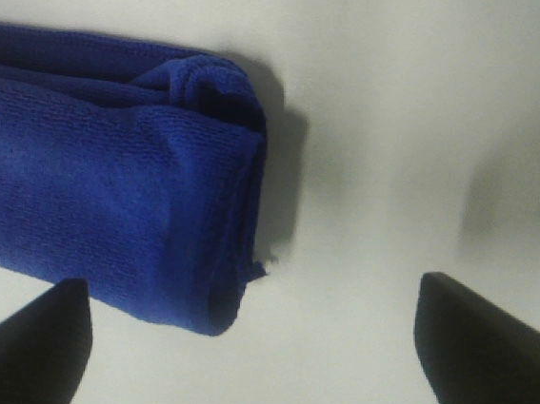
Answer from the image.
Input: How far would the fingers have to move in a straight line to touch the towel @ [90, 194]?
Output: 66 mm away.
